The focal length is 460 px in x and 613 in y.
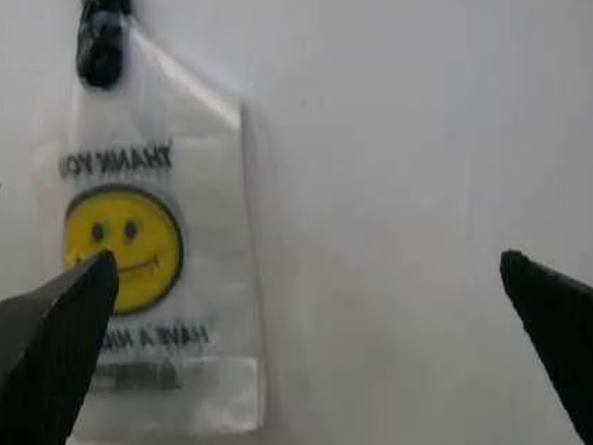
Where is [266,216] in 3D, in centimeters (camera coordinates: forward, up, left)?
(53.4, 0.5, 3.6)

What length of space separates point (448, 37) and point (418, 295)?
0.201m

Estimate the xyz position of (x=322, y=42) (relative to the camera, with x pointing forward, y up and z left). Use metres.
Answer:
(0.487, 0.140, -0.026)

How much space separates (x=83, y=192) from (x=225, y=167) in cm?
17.8

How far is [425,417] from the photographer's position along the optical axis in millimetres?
532

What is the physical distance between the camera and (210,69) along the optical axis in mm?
518

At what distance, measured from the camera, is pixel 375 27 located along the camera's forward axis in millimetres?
473

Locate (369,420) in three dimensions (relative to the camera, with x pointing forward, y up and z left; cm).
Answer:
(55.0, -18.0, -8.8)

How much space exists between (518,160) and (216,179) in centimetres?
31.1

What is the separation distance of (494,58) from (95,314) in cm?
44.0

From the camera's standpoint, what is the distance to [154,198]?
20.80 inches

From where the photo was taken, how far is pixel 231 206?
20.31 inches

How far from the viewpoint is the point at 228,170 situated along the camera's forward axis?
0.508 m

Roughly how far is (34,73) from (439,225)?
52.5cm

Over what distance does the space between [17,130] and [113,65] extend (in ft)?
0.658

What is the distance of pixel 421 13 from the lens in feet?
1.513

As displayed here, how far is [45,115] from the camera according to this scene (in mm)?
563

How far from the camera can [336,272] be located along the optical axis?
1.727 feet
